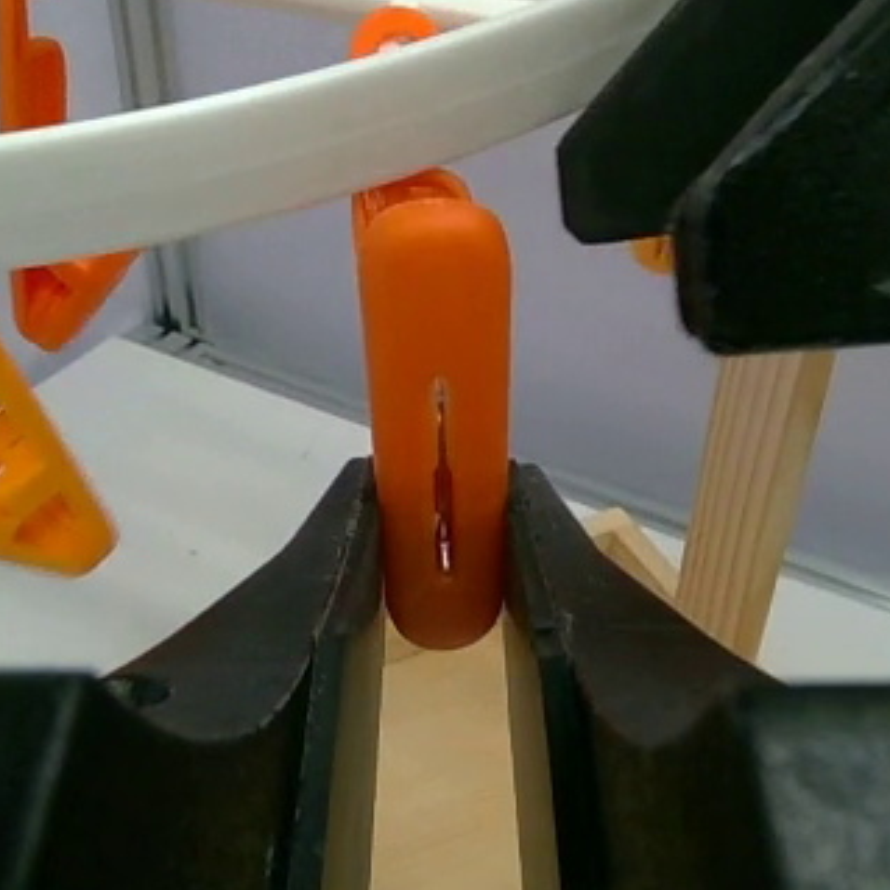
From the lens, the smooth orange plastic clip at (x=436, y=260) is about 11.2 cm away.
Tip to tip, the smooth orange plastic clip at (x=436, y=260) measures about 5.8 cm.
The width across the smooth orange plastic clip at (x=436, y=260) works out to 1.5 cm.
